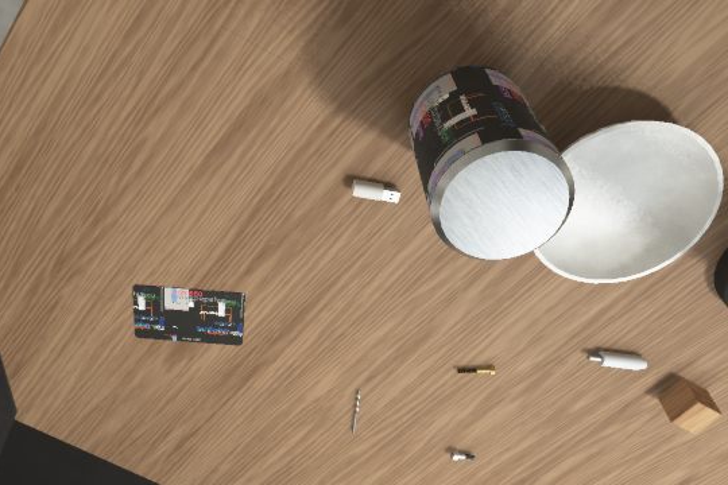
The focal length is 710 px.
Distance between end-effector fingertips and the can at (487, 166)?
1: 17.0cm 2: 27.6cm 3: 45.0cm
2
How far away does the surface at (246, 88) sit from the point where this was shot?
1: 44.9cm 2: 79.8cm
1
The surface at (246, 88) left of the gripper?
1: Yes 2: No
1
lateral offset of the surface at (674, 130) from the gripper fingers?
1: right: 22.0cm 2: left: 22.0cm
1
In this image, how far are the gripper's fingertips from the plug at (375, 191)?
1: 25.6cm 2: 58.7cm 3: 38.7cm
3
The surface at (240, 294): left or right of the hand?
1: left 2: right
1
